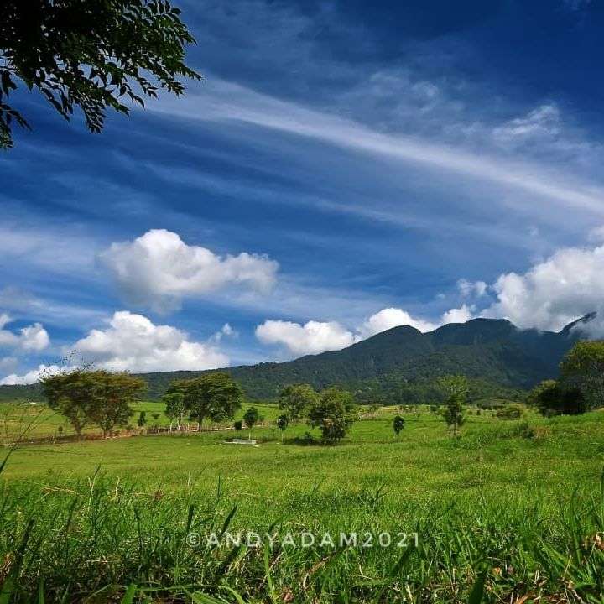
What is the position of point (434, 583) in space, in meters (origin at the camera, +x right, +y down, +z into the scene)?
(0.45, 0.97, 1.66)

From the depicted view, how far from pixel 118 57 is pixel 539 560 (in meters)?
9.06

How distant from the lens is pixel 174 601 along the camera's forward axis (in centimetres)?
154

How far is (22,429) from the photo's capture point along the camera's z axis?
2.85 meters

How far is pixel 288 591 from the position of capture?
1.61m

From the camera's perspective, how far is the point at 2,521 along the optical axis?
7.85ft

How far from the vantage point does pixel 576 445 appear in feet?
69.3

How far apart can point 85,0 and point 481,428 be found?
2856cm

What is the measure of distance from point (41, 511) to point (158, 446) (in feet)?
235

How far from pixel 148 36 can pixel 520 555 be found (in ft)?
29.5

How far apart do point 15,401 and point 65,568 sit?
1808 mm

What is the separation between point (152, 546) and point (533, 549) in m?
1.43

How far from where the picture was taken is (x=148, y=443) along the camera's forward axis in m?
75.2

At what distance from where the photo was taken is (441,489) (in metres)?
13.2

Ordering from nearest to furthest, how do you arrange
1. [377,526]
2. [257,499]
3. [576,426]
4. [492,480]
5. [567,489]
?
[377,526] → [257,499] → [567,489] → [492,480] → [576,426]

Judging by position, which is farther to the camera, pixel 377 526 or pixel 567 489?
pixel 567 489

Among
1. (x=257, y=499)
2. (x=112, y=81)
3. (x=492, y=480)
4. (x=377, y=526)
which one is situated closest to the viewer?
(x=377, y=526)

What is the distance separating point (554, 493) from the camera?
8.88 metres

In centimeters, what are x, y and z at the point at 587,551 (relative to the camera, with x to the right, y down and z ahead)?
(102, 89, 171)

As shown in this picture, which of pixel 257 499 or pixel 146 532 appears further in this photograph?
pixel 257 499

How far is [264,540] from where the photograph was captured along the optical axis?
2008 millimetres

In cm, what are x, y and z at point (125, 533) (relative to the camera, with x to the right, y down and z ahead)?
(-85, 112, 233)

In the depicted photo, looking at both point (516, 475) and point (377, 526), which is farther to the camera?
point (516, 475)
